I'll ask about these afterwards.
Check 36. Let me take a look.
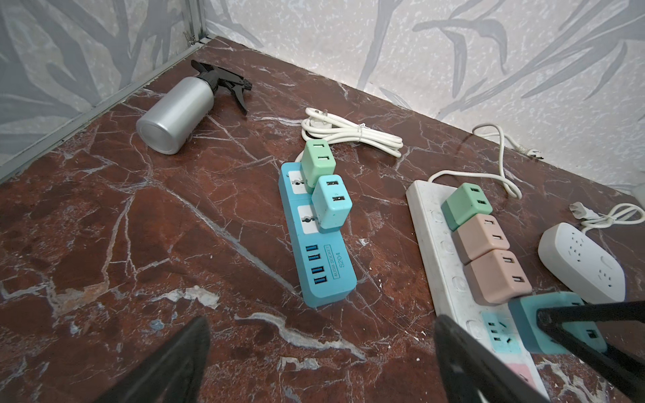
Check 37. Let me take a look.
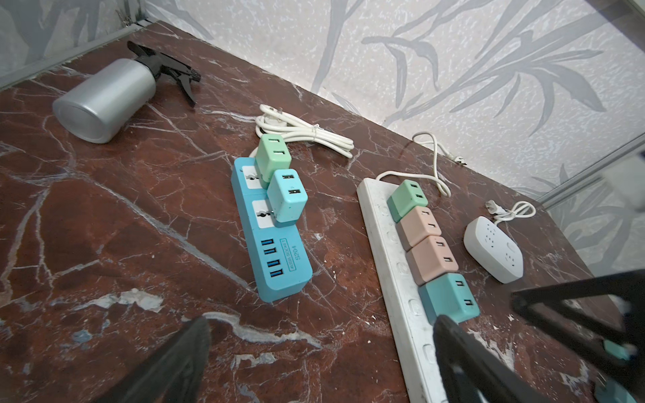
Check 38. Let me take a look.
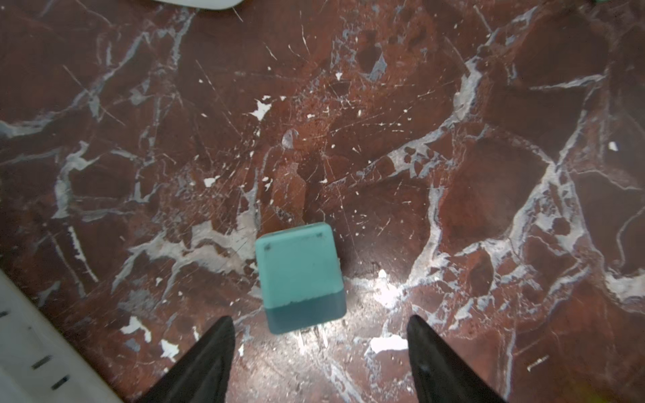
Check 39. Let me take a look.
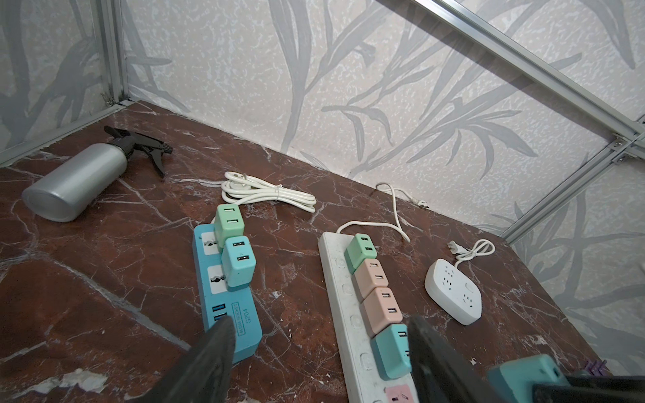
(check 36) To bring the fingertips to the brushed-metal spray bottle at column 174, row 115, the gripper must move 17.4 cm left, 5.1 cm up and 22.8 cm forward.
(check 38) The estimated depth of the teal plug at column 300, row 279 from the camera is 11.1 cm.
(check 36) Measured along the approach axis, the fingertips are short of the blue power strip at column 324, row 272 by 10.6 cm.
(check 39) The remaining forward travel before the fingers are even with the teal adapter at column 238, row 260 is 13.0 cm.
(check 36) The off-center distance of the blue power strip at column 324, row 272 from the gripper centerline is 0.5 cm right.
